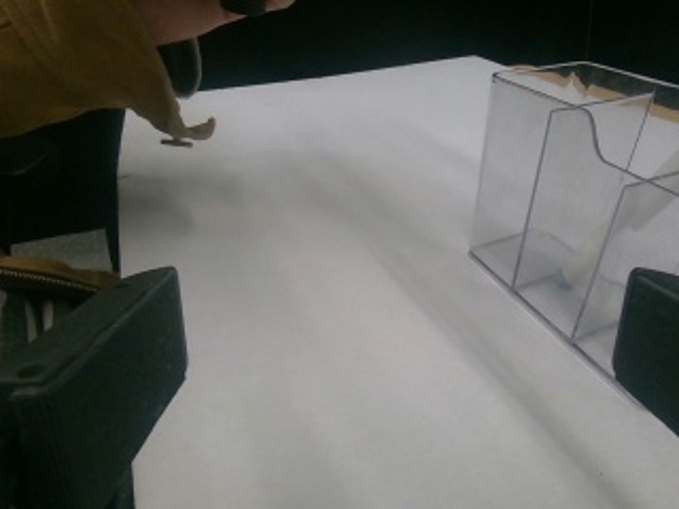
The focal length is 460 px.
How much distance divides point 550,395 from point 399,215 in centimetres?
15.6

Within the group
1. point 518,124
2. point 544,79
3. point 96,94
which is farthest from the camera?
point 96,94

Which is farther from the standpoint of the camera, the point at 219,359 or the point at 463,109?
the point at 463,109

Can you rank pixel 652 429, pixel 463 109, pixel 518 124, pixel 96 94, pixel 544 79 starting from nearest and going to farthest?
pixel 652 429
pixel 518 124
pixel 544 79
pixel 96 94
pixel 463 109

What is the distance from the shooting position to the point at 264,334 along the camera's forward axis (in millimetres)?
218

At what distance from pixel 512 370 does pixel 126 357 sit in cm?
17.0

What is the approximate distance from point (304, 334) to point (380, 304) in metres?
0.043

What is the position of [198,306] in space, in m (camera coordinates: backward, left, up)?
(-0.235, 0.071, -0.026)

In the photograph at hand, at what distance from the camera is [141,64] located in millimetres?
262

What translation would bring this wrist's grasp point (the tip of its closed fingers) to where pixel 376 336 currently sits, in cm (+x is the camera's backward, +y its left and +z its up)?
(-10.4, -0.7, -3.0)

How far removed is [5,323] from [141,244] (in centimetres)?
8.4

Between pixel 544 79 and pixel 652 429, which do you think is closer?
pixel 652 429

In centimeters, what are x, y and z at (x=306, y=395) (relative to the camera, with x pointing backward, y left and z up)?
(-18.9, 1.3, -5.8)

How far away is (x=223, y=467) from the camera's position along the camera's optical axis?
0.537ft

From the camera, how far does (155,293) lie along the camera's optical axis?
79mm

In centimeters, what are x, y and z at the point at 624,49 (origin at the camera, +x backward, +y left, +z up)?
(-172.3, -108.6, 77.9)

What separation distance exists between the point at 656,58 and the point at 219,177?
2046 millimetres

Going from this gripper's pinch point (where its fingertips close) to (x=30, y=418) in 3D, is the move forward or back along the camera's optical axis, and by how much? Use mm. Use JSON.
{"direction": "back", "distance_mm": 59}

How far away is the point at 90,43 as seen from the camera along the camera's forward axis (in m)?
0.250

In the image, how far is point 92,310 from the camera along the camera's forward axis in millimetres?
73

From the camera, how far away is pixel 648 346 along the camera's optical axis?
0.082m

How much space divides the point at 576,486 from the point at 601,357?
0.197 ft

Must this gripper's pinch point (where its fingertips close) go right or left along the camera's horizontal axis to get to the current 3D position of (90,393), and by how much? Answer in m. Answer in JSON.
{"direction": "left", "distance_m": 0.044}

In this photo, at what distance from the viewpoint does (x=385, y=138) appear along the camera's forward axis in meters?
0.425

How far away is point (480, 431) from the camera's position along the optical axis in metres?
0.174

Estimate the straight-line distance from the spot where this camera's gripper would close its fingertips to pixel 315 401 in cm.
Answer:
9.2

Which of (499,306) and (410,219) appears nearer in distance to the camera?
(499,306)
